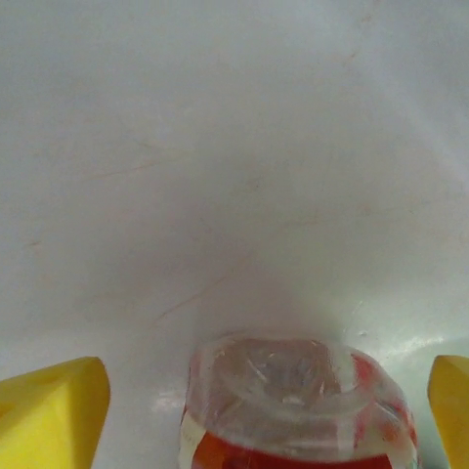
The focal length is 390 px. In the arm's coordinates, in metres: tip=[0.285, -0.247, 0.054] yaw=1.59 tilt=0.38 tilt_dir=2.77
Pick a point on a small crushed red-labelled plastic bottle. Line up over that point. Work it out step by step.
Small crushed red-labelled plastic bottle: pixel (290, 420)
Spot straight below the gripper: (254, 336)
Gap right in the image ≈ 0.004 m
Gap up in the image ≈ -0.005 m
Image right, in the arm's axes = (cos(yaw), sin(yaw)) = (cos(1.59), sin(1.59)) = (-0.019, 1.000)
Image up, in the arm's axes = (-sin(yaw), cos(yaw)) = (-1.000, -0.019)
Move = gap right × image right + gap up × image up = 0.004 × (-0.019, 1.000) + (-0.005) × (-1.000, -0.019) = (0.005, 0.004) m
New position = tip + move = (0.285, -0.247) + (0.005, 0.004) = (0.290, -0.243) m
Length of the move = √(0.005² + 0.004²) = 0.006 m
Already lined up (within 0.02 m)? 0.006 < 0.02, so yes
